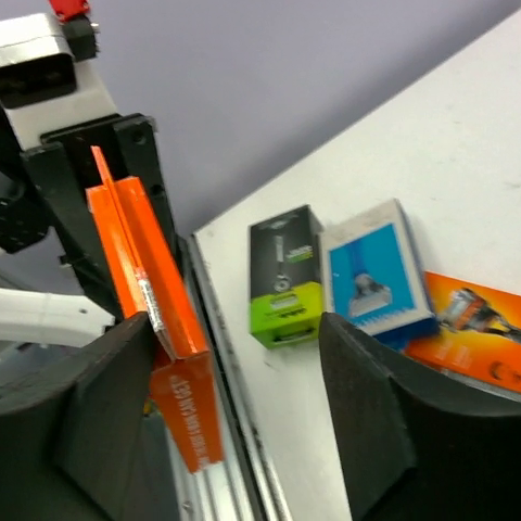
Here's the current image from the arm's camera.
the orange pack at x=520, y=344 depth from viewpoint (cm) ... 39.6
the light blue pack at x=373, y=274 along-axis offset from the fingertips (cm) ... 22.1
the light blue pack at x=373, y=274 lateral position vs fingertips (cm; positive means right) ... 15.9
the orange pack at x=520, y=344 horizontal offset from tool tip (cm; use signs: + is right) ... 26.8
